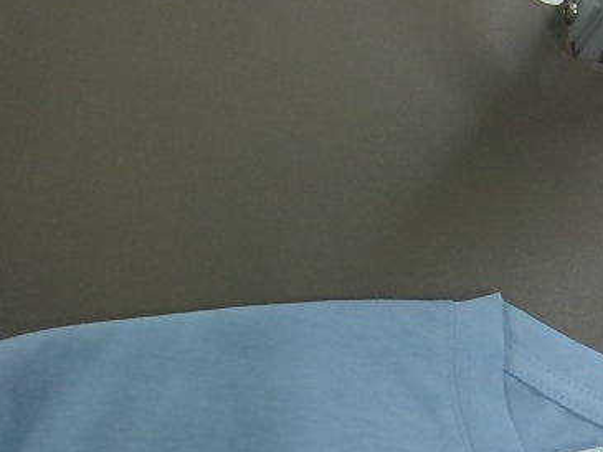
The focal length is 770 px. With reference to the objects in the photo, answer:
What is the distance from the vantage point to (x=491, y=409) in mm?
243

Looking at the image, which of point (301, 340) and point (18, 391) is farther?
point (301, 340)

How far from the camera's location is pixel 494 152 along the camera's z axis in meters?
0.294

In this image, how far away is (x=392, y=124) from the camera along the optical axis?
0.952 ft

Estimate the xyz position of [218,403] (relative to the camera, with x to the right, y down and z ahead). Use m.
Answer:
(-0.024, 0.052, 0.225)

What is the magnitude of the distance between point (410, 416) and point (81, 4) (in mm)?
189

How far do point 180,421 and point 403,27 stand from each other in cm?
18.5

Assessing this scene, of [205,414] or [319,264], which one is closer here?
[205,414]

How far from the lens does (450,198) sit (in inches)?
11.00

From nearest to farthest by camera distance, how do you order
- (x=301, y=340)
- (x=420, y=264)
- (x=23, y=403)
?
(x=23, y=403), (x=301, y=340), (x=420, y=264)

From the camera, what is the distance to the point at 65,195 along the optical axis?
0.807ft

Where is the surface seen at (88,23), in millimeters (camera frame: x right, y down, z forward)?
(-78, -74, 281)

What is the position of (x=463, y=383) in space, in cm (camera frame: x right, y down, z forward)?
(5.1, 5.0, 24.5)

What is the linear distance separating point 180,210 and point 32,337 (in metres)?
0.064

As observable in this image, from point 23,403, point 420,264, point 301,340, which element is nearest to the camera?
point 23,403

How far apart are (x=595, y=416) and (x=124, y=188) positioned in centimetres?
17.0

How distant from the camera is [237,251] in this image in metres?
0.250

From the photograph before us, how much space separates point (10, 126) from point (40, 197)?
0.095ft

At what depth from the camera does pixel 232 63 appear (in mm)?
287

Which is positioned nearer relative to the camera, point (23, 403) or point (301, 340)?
point (23, 403)

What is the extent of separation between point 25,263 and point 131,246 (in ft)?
0.105

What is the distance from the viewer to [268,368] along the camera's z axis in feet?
0.766

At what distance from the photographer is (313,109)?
28.5 cm
